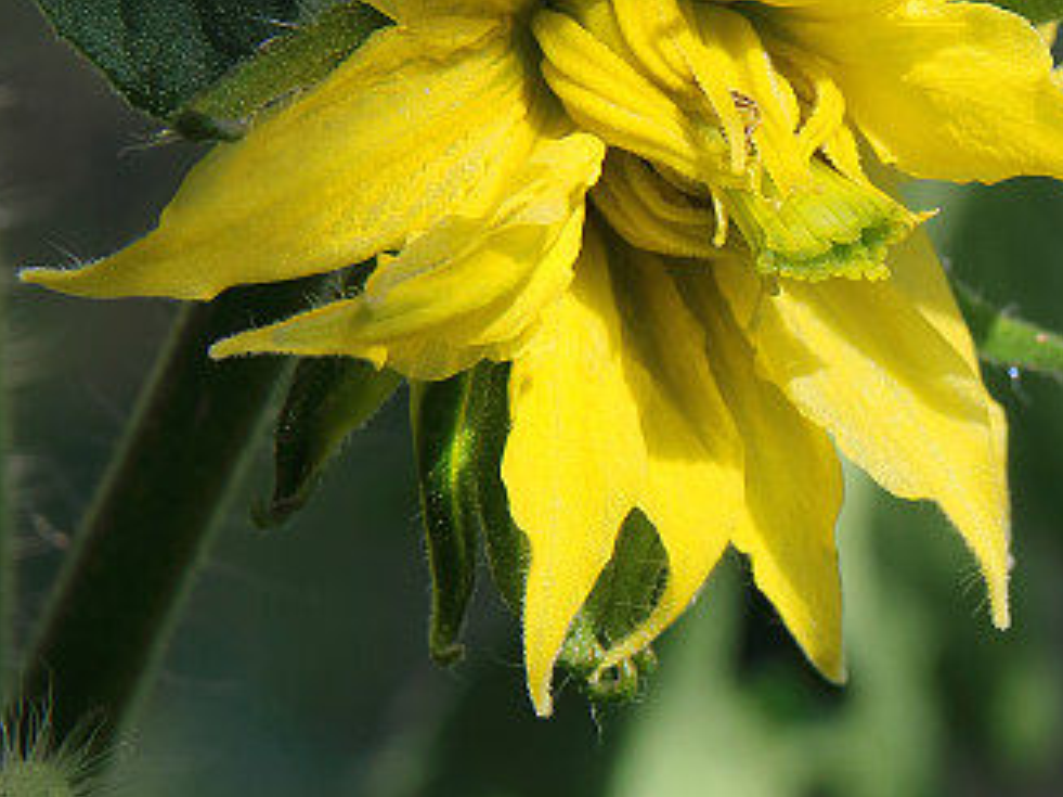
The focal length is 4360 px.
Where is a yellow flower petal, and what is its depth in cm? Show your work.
Position in the image: (339, 170)
Endpoints: (53, 287), (521, 73)
Span in the image = sqrt((521 - 53)^2 + (287 - 73)^2) = 515 px
Real span ≈ 1.5 cm
Depth = focal length * real span / span in the image = 4360 * 1.5 / 515 = 12.7 cm
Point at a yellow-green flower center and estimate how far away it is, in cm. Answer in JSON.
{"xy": [710, 128], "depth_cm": 13.0}
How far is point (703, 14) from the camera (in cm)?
13.3
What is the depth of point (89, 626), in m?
0.142
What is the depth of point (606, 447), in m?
0.129
